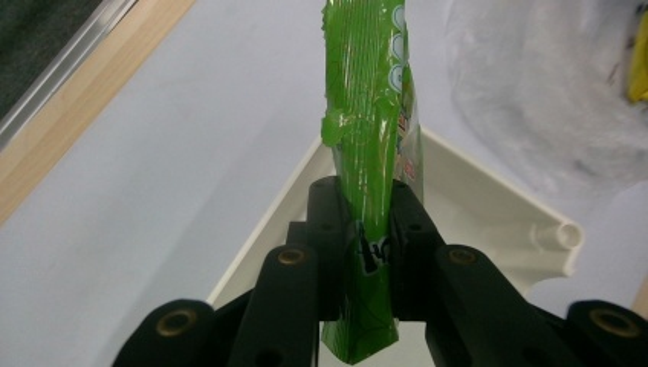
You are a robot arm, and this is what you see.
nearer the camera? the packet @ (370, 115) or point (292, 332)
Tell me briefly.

Point (292, 332), by the look of it.

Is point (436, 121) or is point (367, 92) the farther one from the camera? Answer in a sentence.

Point (436, 121) is further away.

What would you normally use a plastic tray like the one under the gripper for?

It is normally used for holding or carrying small items.

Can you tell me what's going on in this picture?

A black gripper is holding a shiny green packet above a white plastic tray, with some clear plastic lying off to the right.

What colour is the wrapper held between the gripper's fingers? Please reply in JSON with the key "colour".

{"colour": "green"}

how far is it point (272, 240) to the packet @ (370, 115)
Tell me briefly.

Roughly 19.6 centimeters in a straight line.

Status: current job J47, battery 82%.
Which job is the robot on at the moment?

The robot is currently on job J47.

